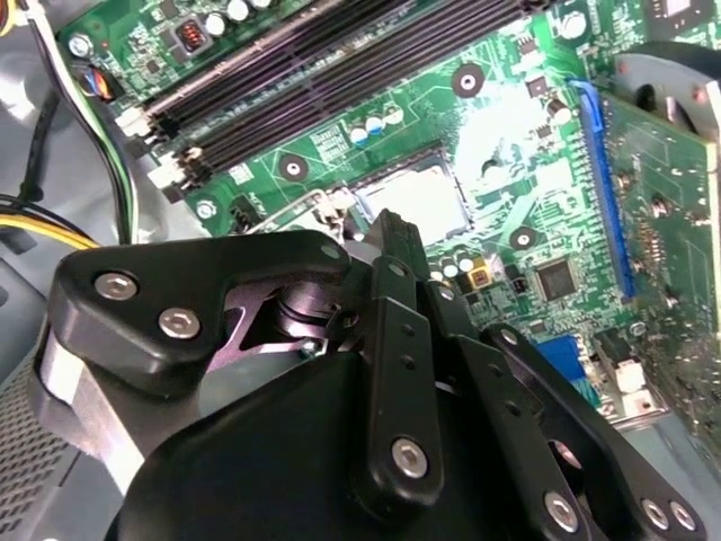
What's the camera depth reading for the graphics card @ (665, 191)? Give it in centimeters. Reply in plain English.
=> The distance between the camera and the graphics card @ (665, 191) comes out to 13 centimetres.
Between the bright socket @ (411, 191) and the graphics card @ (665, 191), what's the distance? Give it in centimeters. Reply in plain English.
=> The bright socket @ (411, 191) and the graphics card @ (665, 191) are 9 centimetres apart.
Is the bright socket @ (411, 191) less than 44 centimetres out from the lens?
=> yes
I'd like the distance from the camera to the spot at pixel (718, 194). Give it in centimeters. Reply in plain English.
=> The camera sees the spot at pixel (718, 194) at a depth of 11 centimetres.
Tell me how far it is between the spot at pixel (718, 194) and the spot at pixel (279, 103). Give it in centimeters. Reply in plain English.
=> The direct distance between the spot at pixel (718, 194) and the spot at pixel (279, 103) works out to 14 centimetres.
